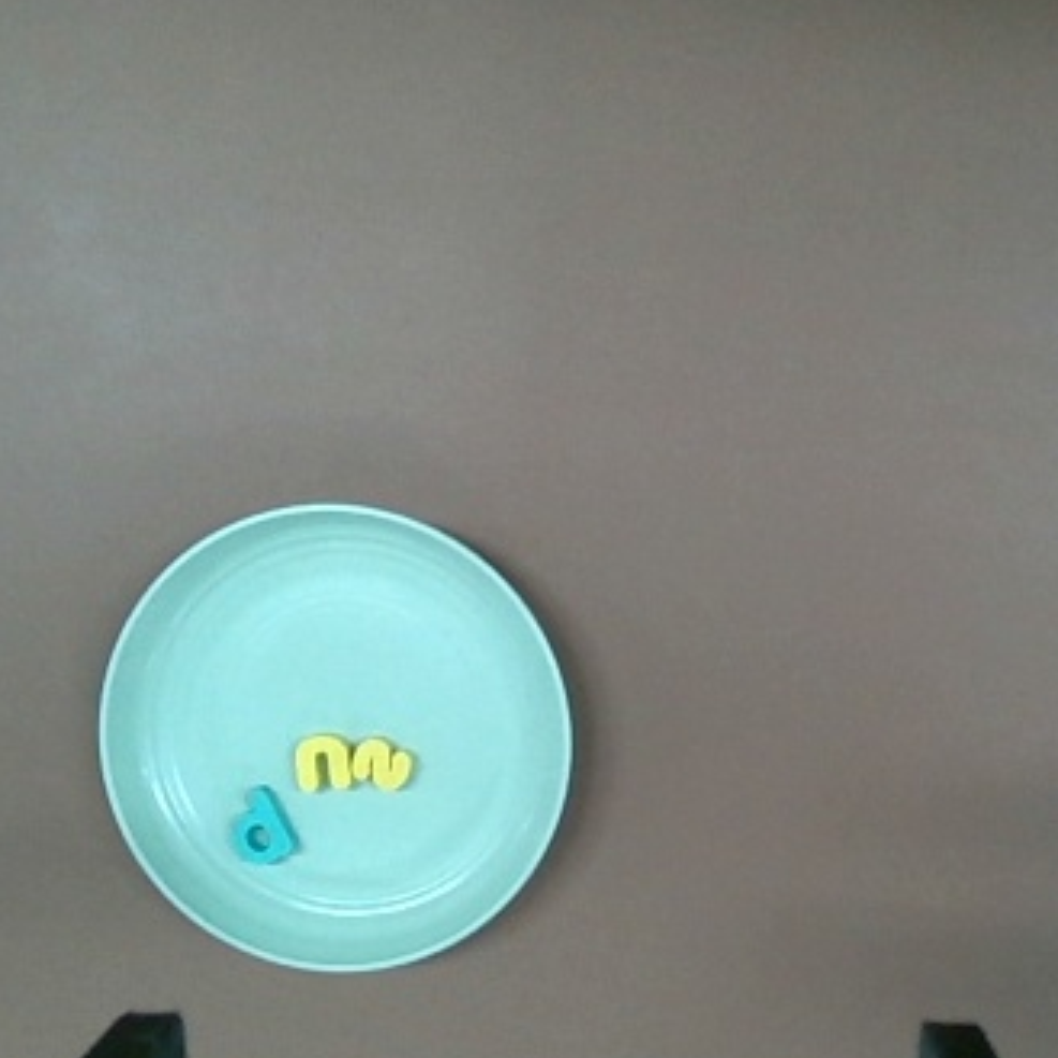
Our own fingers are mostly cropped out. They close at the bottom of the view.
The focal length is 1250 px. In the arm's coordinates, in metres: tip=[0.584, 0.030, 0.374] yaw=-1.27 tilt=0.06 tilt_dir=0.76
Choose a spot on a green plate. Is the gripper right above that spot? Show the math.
Green plate: at (336, 609)
Going straight down, the gripper lands at: (637, 684)
Offset right in the image ≈ -0.128 m
Offset up in the image ≈ 0.036 m
Image right, in the arm's axes = (cos(yaw), sin(yaw)) = (cos(-1.27), sin(-1.27)) = (0.296, -0.955)
Image up, in the arm's axes = (-sin(yaw), cos(yaw)) = (0.955, 0.296)
Move = offset right * image right + offset up * image up = -0.128 * (0.296, -0.955) + 0.036 * (0.955, 0.296) = (-0.004, 0.133) m
New position = tip + move = (0.584, 0.030) + (-0.004, 0.133) = (0.580, 0.163) m
Distance to move = sqrt((-0.004)^2 + 0.133^2) = 0.133 m
Lined up (within 0.02 m)? 0.133 >= 0.02, so no
